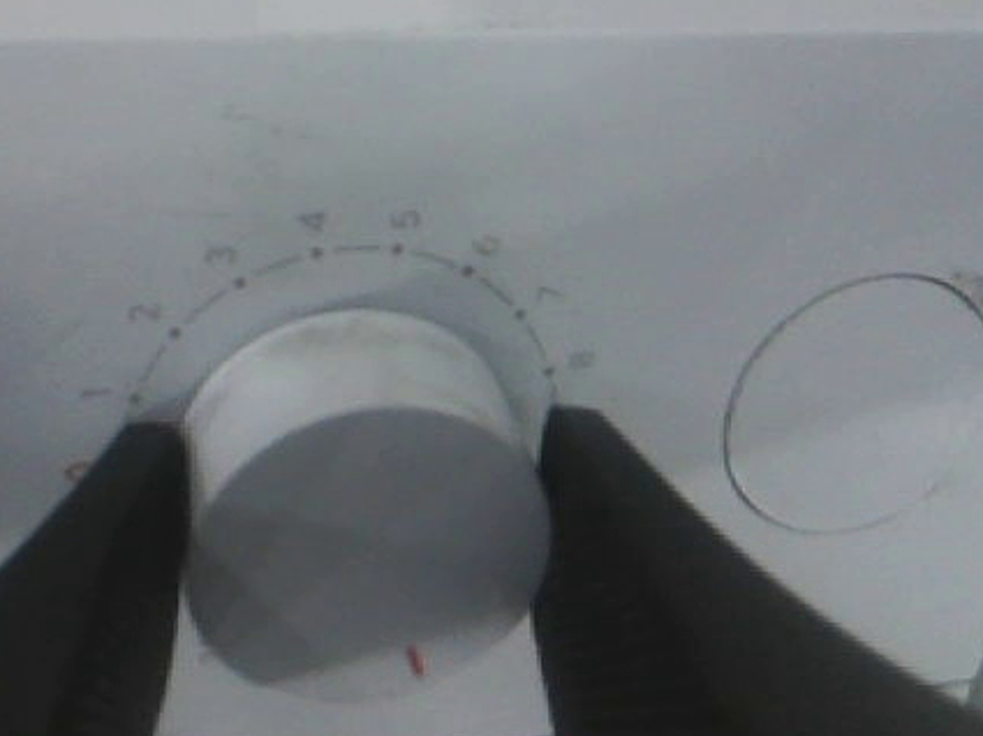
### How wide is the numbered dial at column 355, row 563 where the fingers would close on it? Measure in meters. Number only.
0.032

